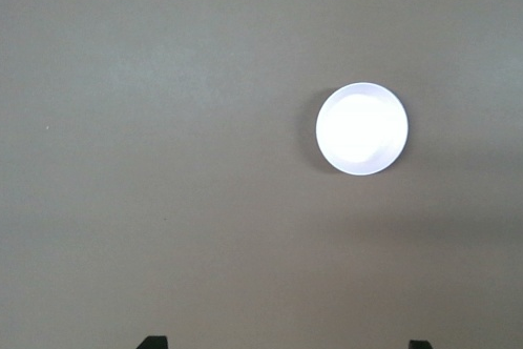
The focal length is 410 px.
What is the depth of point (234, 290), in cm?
62.8
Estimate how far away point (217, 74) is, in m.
0.558
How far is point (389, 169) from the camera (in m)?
0.588
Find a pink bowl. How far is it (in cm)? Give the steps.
Location: (361, 129)
Endpoints: (328, 162), (395, 95)
Size in the image = √((395 - 328)² + (162 - 95)²) = 95 px
Physical size ≈ 12.5 cm
Depth = focal length · physical size / size in the image = 410 · 12.5 / 95 = 53.9 cm
